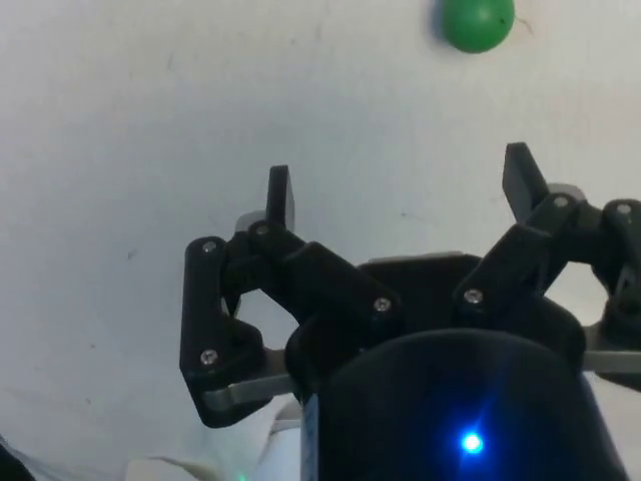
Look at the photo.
Looking at the spot at pixel (300,64) and the spot at pixel (117,463), the one further back is the spot at pixel (117,463).
Checking the spot at pixel (3,256) against the ball at pixel (477,22), the one with less depth is the ball at pixel (477,22).
The picture puts the spot at pixel (360,227) at a depth of forty-nine centimetres.
The spot at pixel (110,326) is at a depth of fifty-seven centimetres.
The nearer to the camera, of the spot at pixel (409,148) and the spot at pixel (59,359), is the spot at pixel (409,148).
A straight line from the spot at pixel (3,256) to the ball at pixel (477,22) would be forty-one centimetres long.
